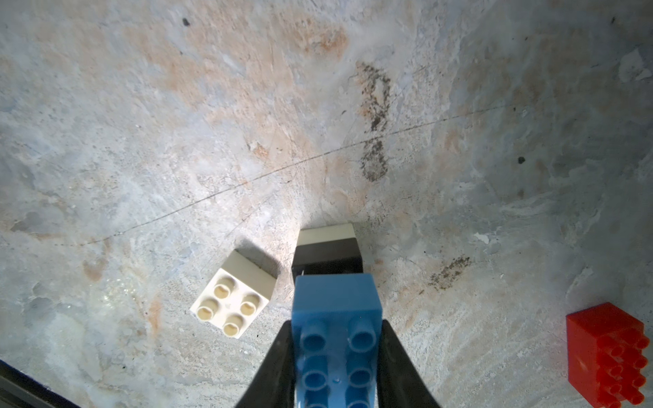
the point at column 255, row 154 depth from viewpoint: 12.4 cm.
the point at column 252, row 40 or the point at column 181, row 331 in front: The point at column 252, row 40.
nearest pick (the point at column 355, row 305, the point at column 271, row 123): The point at column 355, row 305.
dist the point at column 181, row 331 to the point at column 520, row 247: 22.8 cm.
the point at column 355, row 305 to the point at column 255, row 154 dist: 8.7 cm.
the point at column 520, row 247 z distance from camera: 15.0 cm.
